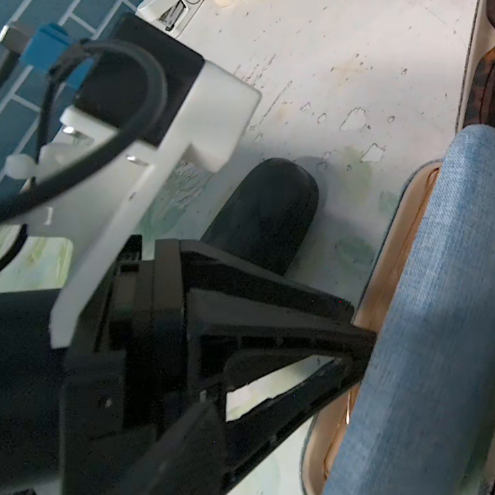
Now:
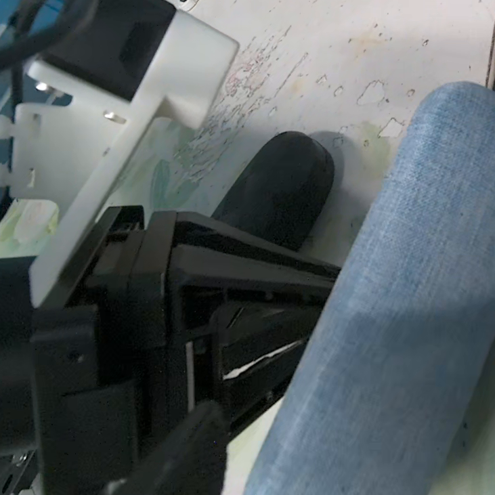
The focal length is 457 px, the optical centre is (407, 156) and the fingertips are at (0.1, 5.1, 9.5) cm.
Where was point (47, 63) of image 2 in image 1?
[78, 109]
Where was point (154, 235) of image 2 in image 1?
[163, 267]
